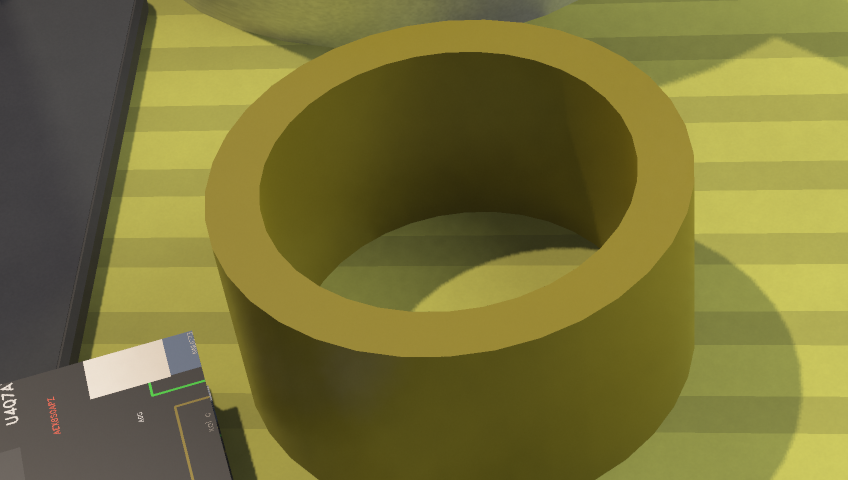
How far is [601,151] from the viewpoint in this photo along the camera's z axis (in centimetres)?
37.8

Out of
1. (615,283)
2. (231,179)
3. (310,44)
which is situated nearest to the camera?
(615,283)

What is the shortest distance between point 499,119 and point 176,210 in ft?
0.28

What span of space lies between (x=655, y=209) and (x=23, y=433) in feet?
0.44

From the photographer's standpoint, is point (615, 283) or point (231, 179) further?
point (231, 179)

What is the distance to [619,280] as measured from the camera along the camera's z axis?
0.33 metres

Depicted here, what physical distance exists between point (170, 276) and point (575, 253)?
9.4cm

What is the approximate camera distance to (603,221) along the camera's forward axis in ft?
1.29

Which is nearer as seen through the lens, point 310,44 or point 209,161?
point 209,161

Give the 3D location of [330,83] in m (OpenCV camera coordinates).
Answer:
(-0.020, -0.033, 0.378)

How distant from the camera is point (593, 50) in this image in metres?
0.38

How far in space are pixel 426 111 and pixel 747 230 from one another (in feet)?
0.26

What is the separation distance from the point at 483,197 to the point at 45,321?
10.3cm

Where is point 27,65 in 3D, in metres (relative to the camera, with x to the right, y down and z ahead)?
(-0.103, -0.045, 0.460)

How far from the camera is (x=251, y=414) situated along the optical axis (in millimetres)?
378

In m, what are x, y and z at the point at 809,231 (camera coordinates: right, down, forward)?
(0.087, -0.002, 0.399)

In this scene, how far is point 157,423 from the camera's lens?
0.35m

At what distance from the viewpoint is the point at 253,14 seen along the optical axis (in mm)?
467

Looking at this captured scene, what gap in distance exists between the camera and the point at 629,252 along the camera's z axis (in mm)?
333

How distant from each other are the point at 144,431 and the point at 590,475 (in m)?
0.09

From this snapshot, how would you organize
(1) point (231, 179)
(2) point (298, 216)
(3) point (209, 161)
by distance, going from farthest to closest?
1. (3) point (209, 161)
2. (2) point (298, 216)
3. (1) point (231, 179)

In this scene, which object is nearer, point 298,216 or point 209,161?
point 298,216

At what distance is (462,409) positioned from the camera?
0.33 metres
